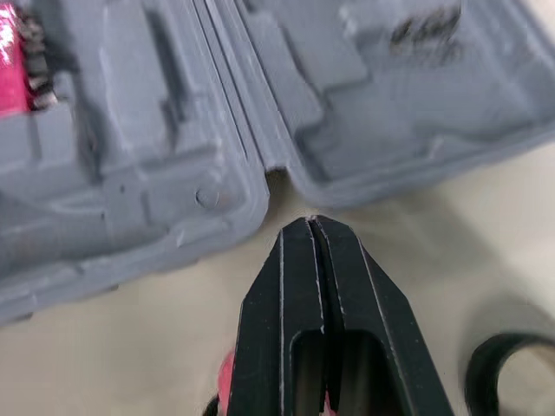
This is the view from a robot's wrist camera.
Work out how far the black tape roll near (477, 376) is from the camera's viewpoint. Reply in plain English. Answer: The distance from the camera to the black tape roll near (477, 376) is 0.110m.
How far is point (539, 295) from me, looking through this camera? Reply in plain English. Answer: Measured from the camera, point (539, 295) is 0.122m away.
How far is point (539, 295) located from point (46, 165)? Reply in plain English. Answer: A straight line from point (539, 295) to point (46, 165) would be 0.178m long.
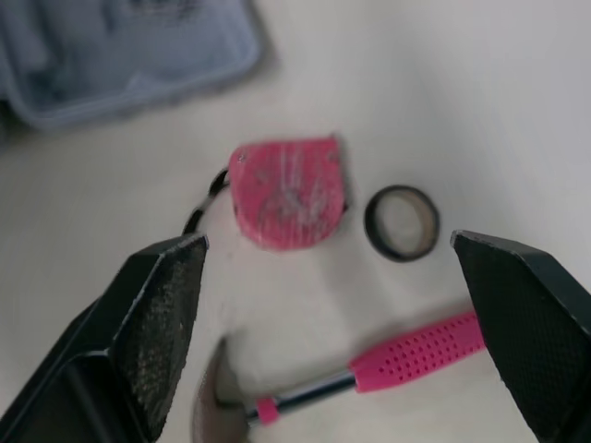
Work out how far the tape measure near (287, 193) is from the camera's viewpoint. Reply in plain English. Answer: The distance from the camera to the tape measure near (287, 193) is 0.189m.
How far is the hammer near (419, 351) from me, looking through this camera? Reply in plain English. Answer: Measured from the camera, the hammer near (419, 351) is 0.183m away.
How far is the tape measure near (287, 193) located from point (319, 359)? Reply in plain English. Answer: A straight line from the tape measure near (287, 193) to point (319, 359) would be 0.086m long.
